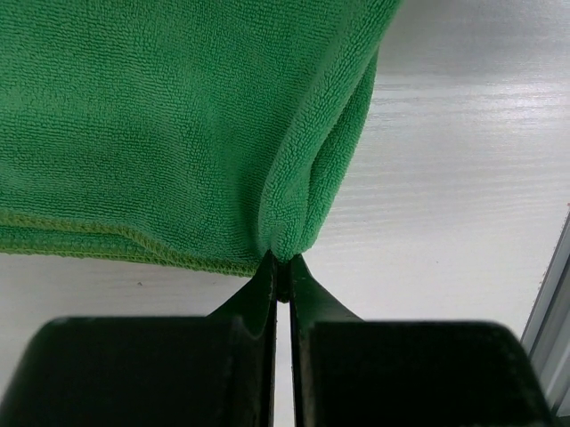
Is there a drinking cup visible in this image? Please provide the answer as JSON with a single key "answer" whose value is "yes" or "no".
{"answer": "no"}
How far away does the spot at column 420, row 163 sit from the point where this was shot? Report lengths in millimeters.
165 mm.
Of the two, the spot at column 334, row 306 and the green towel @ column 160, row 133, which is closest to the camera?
The spot at column 334, row 306.
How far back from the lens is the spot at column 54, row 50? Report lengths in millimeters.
116 mm.
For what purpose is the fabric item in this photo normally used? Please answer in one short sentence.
It is normally used for drying or wiping things.
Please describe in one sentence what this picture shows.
The picture shows a black two-fingered gripper at the corner of a green cloth towel lying on a pale, light-coloured surface.
